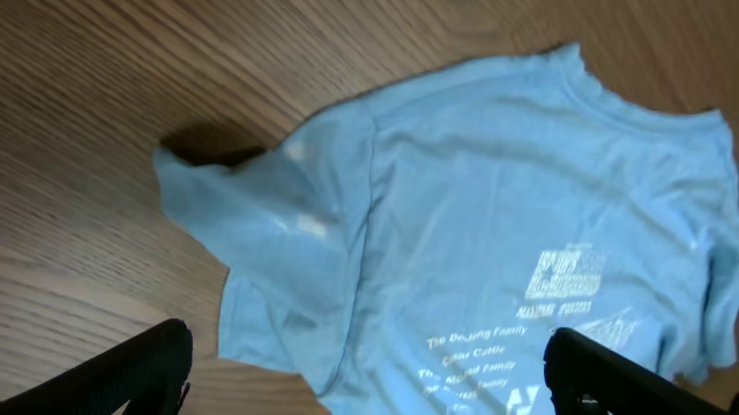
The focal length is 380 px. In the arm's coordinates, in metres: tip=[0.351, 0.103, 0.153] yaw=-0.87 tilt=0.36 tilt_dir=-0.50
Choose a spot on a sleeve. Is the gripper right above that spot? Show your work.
Sleeve: at (273, 212)
Where the gripper would land: (287, 185)
Gap right in the picture ≈ -0.010 m
Gap up in the picture ≈ -0.016 m
Picture right, in the arm's axes = (cos(yaw), sin(yaw)) = (cos(-0.87), sin(-0.87)) = (0.645, -0.764)
Picture up, in the arm's axes = (-sin(yaw), cos(yaw)) = (0.764, 0.645)
Move = gap right · picture right + gap up · picture up = -0.010 · (0.645, -0.764) + (-0.016) · (0.764, 0.645) = (-0.019, -0.003) m
Goal = tip + move = (0.351, 0.103) + (-0.019, -0.003) = (0.332, 0.100) m
Length of the move = √((-0.019)² + (-0.003)²) = 0.019 m
Lined up (within 0.02 m)? 0.019 < 0.02, so yes
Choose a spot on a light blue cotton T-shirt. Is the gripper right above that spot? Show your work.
Light blue cotton T-shirt: at (489, 208)
Where the gripper would land: (287, 185)
Gap right in the picture ≈ 0.158 m
Gap up in the picture ≈ -0.033 m
Picture right, in the arm's axes = (cos(yaw), sin(yaw)) = (cos(-0.87), sin(-0.87)) = (0.645, -0.764)
Picture up, in the arm's axes = (-sin(yaw), cos(yaw)) = (0.764, 0.645)
Move = gap right · picture right + gap up · picture up = 0.158 · (0.645, -0.764) + (-0.033) · (0.764, 0.645) = (0.077, -0.142) m
Goal = tip + move = (0.351, 0.103) + (0.077, -0.142) = (0.428, -0.039) m
Length of the move = √(0.077² + (-0.142)²) = 0.162 m
Lined up (within 0.02 m)? 0.162 ≥ 0.02, so no
